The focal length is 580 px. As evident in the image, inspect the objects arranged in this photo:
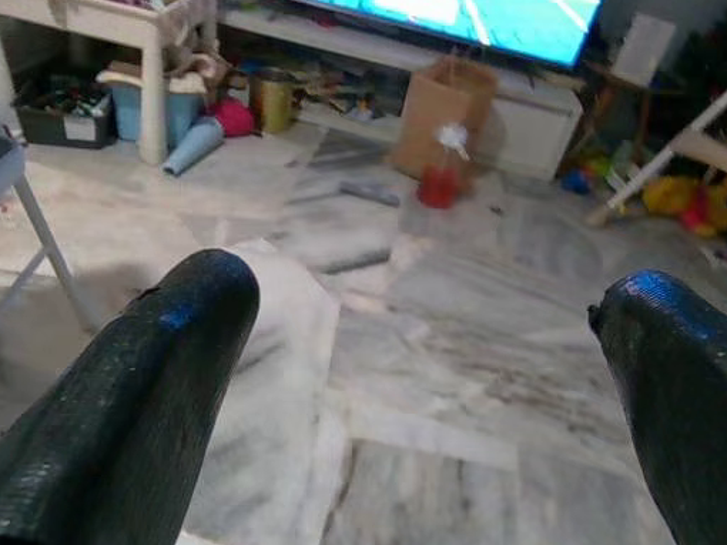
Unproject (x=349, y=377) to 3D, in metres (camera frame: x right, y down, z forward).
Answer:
(-0.025, 0.199, 1.108)

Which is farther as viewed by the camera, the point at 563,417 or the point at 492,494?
the point at 563,417

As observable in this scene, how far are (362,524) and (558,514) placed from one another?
33.5 cm

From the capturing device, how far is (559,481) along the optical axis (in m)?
1.01

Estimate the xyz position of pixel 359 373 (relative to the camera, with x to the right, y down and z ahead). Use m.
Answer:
(-0.007, 0.193, 1.119)

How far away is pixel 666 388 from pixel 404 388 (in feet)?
3.45

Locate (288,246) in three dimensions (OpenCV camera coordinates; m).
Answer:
(-0.179, -0.064, 1.399)

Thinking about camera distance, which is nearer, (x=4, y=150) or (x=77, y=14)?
(x=4, y=150)

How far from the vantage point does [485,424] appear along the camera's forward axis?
3.544 feet

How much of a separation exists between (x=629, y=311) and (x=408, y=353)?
110.0 centimetres

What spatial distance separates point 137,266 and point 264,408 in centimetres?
45.9

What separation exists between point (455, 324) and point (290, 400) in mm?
435

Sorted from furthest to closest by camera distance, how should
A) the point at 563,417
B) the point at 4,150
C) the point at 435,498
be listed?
1. the point at 563,417
2. the point at 435,498
3. the point at 4,150

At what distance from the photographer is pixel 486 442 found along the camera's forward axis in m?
1.04

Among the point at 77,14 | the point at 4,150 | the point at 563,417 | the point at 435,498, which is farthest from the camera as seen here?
the point at 77,14

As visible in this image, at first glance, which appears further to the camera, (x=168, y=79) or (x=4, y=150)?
(x=168, y=79)

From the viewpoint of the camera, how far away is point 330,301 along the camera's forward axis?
1271mm

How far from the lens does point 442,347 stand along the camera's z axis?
1224mm

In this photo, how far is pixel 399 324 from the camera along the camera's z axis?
125.5cm

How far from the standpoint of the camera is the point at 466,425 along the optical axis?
1.07 m

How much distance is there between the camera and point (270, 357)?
3.639ft

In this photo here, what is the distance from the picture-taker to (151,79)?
4.783 ft

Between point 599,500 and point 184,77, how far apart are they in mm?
1371
